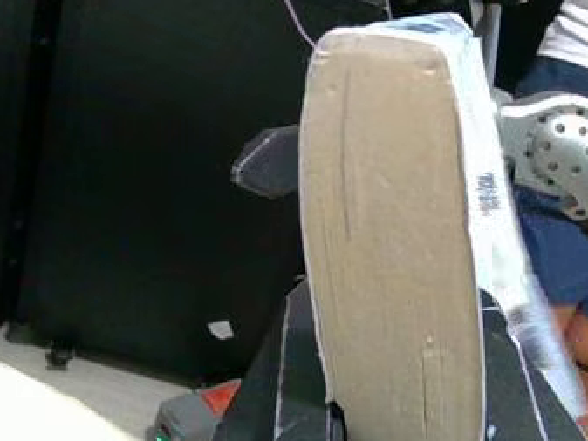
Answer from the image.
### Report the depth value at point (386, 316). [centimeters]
7cm

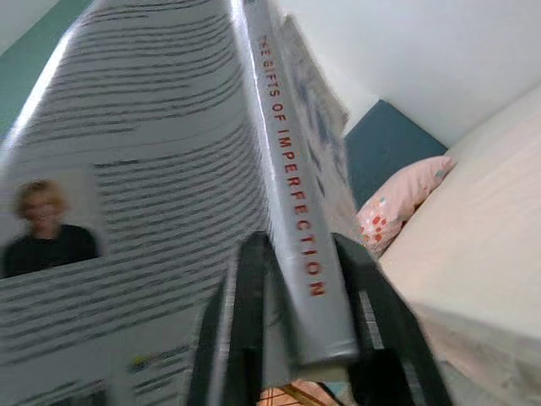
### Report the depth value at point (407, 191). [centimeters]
110cm

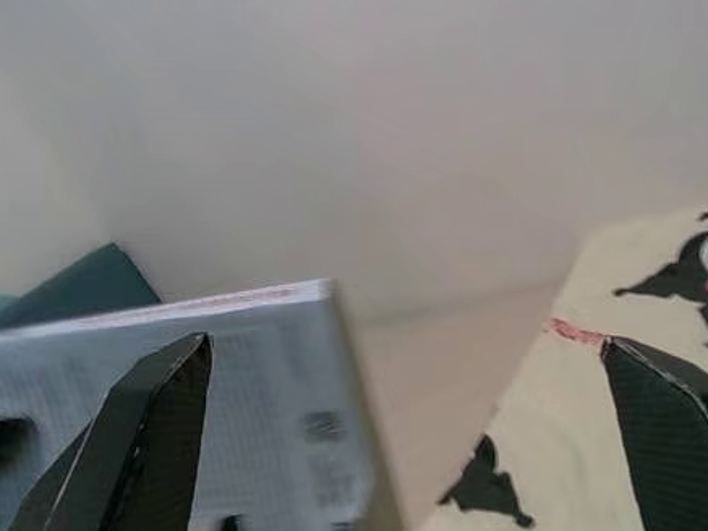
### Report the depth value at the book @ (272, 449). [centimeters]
29cm

